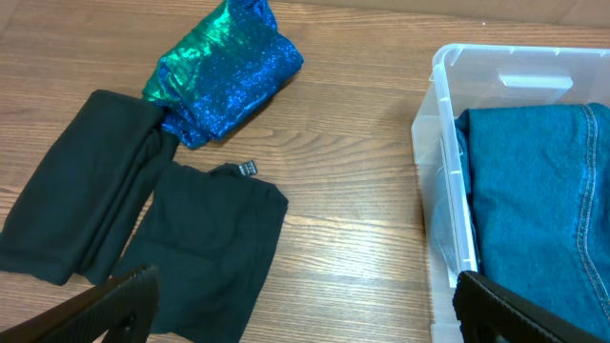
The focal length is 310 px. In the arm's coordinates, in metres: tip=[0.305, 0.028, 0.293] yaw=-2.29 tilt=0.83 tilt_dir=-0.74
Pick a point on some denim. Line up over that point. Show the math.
Denim: at (537, 148)
Spot straight below the gripper: (298, 290)
Gap right in the image ~ 0.279 m
Gap up in the image ~ 0.158 m
Image right, in the arm's axes = (cos(yaw), sin(yaw)) = (cos(-2.29), sin(-2.29)) = (-0.659, -0.752)
Image up, in the arm's axes = (-sin(yaw), cos(yaw)) = (0.752, -0.659)
Move = gap right * image right + gap up * image up = 0.279 * (-0.659, -0.752) + 0.158 * (0.752, -0.659) = (-0.065, -0.314) m
Target = tip + move = (0.305, 0.028) + (-0.065, -0.314) = (0.240, -0.286) m
Length of the move = sqrt((-0.065)**2 + (-0.314)**2) = 0.321 m
Lined up before moving (within 0.02 m)? 0.321 >= 0.02, so no
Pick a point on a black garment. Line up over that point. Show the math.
Black garment: at (72, 215)
Spot straight below the gripper: (298, 290)
Gap right in the image ~ -0.259 m
Gap up in the image ~ 0.076 m
Image right, in the arm's axes = (cos(yaw), sin(yaw)) = (cos(-2.29), sin(-2.29)) = (-0.659, -0.752)
Image up, in the arm's axes = (-sin(yaw), cos(yaw)) = (0.752, -0.659)
Move = gap right * image right + gap up * image up = -0.259 * (-0.659, -0.752) + 0.076 * (0.752, -0.659) = (0.228, 0.145) m
Target = tip + move = (0.305, 0.028) + (0.228, 0.145) = (0.533, 0.173) m
Length of the move = sqrt(0.228**2 + 0.145**2) = 0.270 m
Lined up before moving (within 0.02 m)? 0.270 >= 0.02, so no
